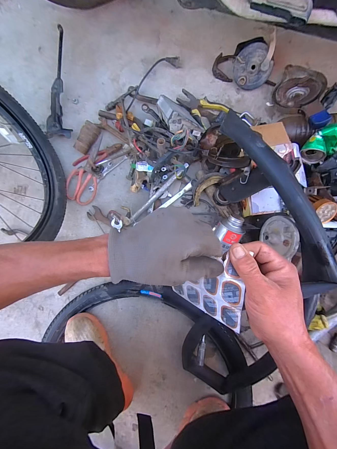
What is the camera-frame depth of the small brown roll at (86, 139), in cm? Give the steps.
Opposite edges: (95, 123), (79, 152)
Actual span across the line of sight ≈ 9.5 cm
Span in pixels = √((95 - 79)² + (152 - 123)²) = 33 px
Focal length ≈ 200 px
Depth = focal length × actual span / span in pixels = 200 × 9.5 / 33 = 57.6 cm
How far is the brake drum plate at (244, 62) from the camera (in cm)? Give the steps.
Opposite edges: (213, 62), (274, 61)
Actual span across the line of sight ≈ 16.0 cm
Span in pixels = √((274 - 213)² + (62 - 61)²) = 61 px
Depth = focal length × actual span / span in pixels = 200 × 16.0 / 61 = 52.5 cm
